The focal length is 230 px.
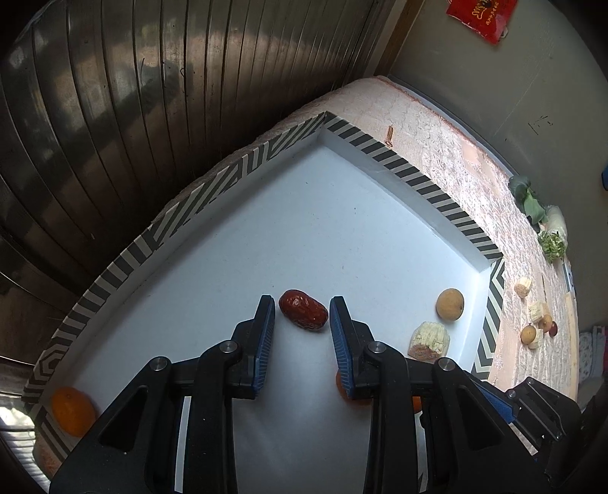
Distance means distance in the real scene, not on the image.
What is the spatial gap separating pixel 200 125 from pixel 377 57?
1.725ft

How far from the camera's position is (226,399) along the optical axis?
0.060 m

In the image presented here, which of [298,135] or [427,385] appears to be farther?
[298,135]

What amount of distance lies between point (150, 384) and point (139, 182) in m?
0.170

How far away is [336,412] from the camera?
113 millimetres

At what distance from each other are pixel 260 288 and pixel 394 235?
0.116 m

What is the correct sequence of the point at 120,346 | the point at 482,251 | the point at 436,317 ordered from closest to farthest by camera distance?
the point at 120,346
the point at 436,317
the point at 482,251

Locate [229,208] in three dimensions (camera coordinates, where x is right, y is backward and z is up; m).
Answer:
(-0.049, -0.154, 0.027)

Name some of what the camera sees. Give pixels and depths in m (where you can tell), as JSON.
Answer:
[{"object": "red date", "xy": [303, 315], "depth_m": 0.122}, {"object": "orange", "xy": [72, 410]}, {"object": "tan round fruit", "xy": [450, 304], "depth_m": 0.144}]

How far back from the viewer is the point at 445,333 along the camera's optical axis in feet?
0.405

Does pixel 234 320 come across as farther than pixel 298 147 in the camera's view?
No

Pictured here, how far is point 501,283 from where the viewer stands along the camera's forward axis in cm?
15.0

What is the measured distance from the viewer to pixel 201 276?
13.2 centimetres

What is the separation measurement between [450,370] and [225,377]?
0.079 m

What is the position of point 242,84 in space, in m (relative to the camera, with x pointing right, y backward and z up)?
(-0.061, -0.199, 0.173)

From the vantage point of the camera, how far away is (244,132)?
0.263m

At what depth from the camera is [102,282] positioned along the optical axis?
0.084 meters

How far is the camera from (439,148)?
0.309 m
